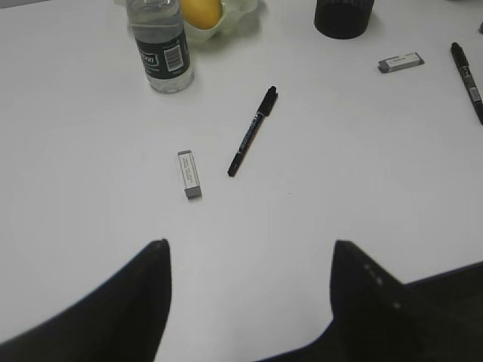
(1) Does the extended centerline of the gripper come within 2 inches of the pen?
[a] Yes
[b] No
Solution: [a] Yes
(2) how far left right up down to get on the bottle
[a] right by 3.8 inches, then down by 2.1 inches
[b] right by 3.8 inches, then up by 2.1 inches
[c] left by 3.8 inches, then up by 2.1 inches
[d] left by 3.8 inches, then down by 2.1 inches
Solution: [c] left by 3.8 inches, then up by 2.1 inches
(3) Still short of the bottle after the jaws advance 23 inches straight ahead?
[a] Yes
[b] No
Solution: [b] No
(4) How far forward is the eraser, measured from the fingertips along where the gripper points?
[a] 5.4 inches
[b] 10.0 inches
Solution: [b] 10.0 inches
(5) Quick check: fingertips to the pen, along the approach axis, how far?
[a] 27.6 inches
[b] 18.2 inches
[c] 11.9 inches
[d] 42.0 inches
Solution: [c] 11.9 inches
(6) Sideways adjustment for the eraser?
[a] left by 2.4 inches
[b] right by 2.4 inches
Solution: [a] left by 2.4 inches
